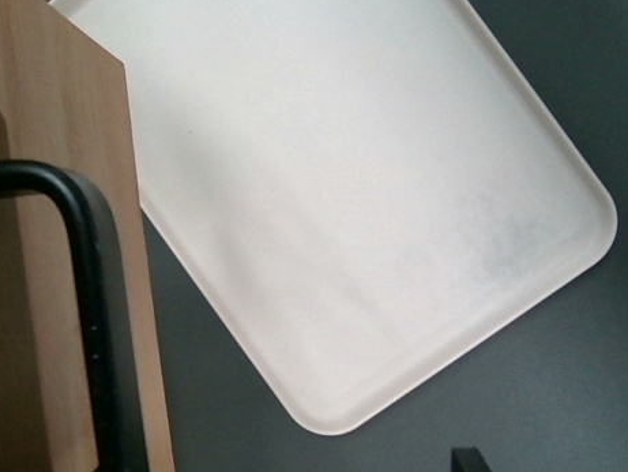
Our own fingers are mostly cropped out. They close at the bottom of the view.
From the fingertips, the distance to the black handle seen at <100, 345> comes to 68 millimetres.
